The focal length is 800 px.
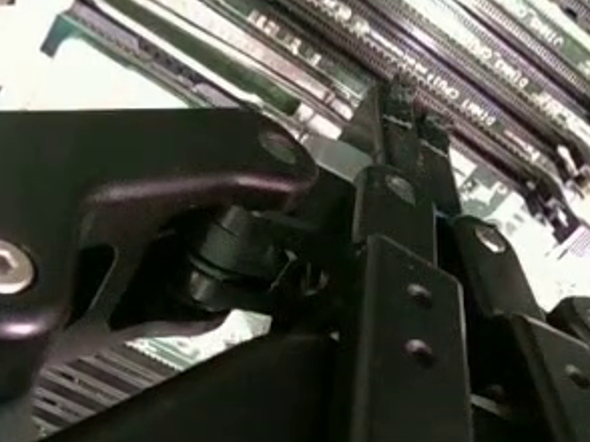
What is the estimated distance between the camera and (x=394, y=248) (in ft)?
0.350

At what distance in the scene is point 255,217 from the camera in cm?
11.5

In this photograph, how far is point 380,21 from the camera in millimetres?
158

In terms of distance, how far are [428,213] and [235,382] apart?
55 mm

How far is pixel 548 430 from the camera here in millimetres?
89

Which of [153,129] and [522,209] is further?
[522,209]

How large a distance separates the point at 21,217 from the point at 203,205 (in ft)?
0.104

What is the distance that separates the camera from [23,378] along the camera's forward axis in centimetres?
7.7

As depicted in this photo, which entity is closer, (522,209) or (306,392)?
(306,392)

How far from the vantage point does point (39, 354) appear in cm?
7.6

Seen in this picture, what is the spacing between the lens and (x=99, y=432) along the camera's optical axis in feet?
0.228

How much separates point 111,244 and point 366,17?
80 millimetres

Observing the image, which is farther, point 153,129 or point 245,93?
point 245,93

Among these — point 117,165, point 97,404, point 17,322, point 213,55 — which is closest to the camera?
point 17,322

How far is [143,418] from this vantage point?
0.240 ft

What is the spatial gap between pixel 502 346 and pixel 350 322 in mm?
26

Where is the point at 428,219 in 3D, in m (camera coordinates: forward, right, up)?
(0.125, 0.021, 0.000)

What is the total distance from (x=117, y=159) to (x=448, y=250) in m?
0.055

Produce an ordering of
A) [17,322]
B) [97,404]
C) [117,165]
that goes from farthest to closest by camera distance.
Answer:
[97,404]
[117,165]
[17,322]

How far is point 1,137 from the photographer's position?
93mm

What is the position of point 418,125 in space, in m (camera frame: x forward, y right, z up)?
(0.161, 0.025, 0.019)

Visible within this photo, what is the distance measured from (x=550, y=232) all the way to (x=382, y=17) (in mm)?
55

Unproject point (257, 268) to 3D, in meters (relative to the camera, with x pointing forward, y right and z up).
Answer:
(0.117, -0.005, -0.007)
